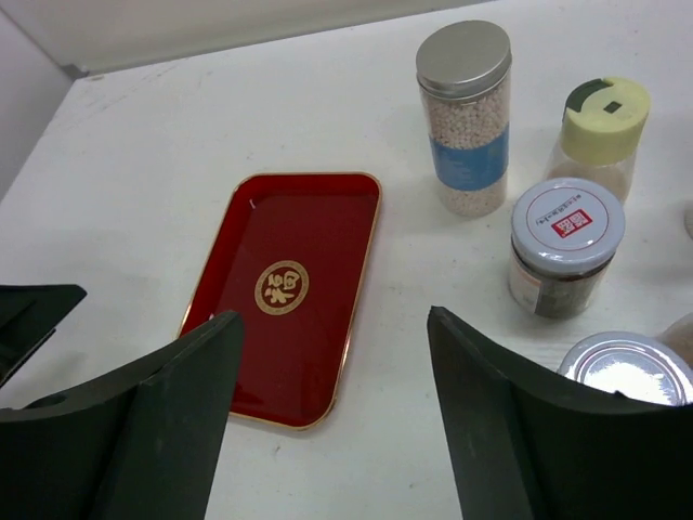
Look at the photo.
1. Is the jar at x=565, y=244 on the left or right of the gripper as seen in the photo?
right
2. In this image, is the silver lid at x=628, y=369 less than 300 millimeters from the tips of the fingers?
yep
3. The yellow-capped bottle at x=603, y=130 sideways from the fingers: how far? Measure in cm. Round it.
right: 16 centimeters
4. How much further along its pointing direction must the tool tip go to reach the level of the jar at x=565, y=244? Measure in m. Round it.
0.08 meters
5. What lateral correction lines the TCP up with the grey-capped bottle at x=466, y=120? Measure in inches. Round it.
right: 3 inches
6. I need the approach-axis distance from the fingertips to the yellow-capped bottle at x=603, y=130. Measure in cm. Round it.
14 centimeters
